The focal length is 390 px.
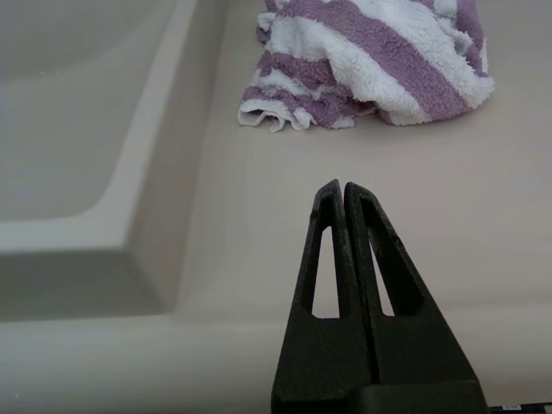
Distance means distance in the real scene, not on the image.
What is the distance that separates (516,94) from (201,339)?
0.292 meters

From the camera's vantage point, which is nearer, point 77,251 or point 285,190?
point 77,251

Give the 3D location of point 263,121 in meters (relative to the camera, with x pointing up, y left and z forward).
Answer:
(0.063, 0.008, 0.291)

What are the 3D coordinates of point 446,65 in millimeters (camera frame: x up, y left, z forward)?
(91, -109, 240)

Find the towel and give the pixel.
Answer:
(370, 58)

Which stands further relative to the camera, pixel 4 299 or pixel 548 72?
pixel 548 72

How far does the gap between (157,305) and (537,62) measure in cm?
35.4

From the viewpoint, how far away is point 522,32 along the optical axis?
34.6cm

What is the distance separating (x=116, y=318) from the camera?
19.9 cm

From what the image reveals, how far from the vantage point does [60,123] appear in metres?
0.392

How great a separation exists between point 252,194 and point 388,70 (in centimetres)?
11.4

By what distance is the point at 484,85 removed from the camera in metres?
0.259

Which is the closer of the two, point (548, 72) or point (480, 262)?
point (480, 262)

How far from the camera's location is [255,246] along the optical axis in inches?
8.74

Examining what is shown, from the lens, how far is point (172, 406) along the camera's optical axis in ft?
0.588

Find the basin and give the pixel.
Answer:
(20, 144)

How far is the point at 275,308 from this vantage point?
7.76 inches

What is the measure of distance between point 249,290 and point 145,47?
27.3 cm

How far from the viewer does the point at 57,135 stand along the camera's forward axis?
0.382 m
